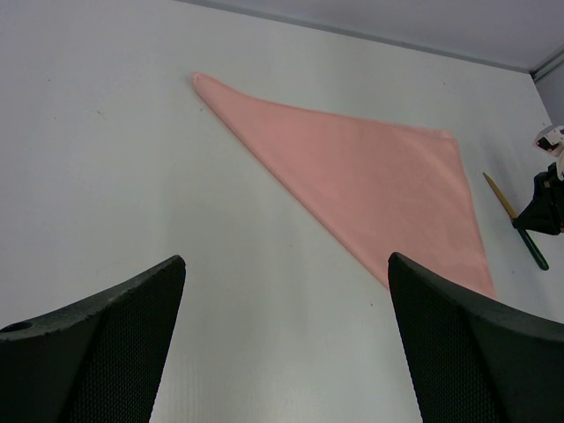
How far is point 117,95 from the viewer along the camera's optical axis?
45.8cm

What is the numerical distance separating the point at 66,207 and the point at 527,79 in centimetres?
96.2

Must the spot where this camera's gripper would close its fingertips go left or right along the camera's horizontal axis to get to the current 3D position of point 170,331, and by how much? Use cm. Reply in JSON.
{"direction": "left", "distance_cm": 4.2}

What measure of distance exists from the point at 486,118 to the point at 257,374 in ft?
2.137

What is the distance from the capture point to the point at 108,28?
490 millimetres

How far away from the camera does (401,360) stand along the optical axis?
452 millimetres

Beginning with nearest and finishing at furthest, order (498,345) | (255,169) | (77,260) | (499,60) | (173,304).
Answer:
1. (498,345)
2. (173,304)
3. (77,260)
4. (255,169)
5. (499,60)

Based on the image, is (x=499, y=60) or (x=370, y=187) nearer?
(x=370, y=187)

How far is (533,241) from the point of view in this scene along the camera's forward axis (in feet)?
1.983

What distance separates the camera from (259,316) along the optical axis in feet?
1.359

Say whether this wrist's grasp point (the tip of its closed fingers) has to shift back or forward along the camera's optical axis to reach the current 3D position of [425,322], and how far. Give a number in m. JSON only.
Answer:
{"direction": "back", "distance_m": 0.041}

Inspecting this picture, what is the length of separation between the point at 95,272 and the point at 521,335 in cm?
40.3

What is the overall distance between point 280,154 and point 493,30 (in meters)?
0.572

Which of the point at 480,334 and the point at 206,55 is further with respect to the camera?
the point at 206,55

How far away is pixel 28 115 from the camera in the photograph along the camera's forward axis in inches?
16.21

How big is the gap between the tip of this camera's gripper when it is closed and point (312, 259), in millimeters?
318

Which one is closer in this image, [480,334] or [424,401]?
[480,334]

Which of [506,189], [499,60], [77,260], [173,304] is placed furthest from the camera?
[499,60]

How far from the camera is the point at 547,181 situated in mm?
523

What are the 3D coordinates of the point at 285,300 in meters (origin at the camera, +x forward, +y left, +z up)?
(0.432, 0.001, -0.109)

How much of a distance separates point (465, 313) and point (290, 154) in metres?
0.442

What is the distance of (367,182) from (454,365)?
464 mm

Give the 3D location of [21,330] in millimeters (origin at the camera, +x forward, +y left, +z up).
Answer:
(67, 52, -23)

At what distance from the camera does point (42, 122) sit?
1.359ft

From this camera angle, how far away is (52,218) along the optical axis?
1.249 ft

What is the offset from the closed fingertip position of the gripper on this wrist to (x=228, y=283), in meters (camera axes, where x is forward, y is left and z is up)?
(0.268, 0.069, -0.066)

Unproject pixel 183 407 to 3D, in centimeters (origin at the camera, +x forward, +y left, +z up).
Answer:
(35.7, 10.8, -20.3)
